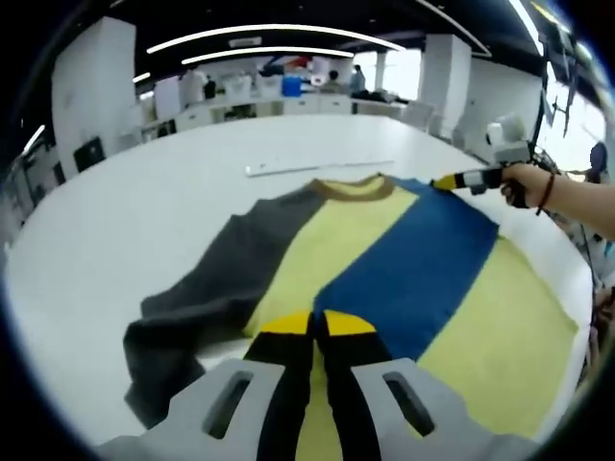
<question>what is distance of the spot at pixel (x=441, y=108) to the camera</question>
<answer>About 290.1 cm</answer>
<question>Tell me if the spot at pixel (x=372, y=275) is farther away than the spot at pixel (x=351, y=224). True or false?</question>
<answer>False</answer>
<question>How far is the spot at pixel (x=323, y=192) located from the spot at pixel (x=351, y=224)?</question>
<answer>About 6.8 cm</answer>
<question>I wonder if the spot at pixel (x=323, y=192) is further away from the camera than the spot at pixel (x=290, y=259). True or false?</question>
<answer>True</answer>
